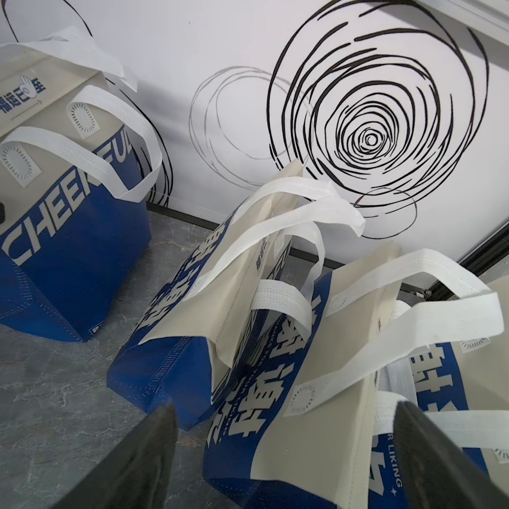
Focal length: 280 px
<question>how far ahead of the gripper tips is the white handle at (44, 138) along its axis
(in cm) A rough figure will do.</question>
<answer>18 cm</answer>
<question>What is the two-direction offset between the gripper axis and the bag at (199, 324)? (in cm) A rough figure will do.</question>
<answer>5 cm to the left, then 2 cm down</answer>
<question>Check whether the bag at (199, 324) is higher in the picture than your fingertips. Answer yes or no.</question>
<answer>Yes</answer>
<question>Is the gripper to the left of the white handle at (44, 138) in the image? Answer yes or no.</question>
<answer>No</answer>
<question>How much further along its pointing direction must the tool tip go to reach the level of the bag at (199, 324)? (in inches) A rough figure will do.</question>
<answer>3 in</answer>
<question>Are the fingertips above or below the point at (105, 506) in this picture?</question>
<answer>Above</answer>
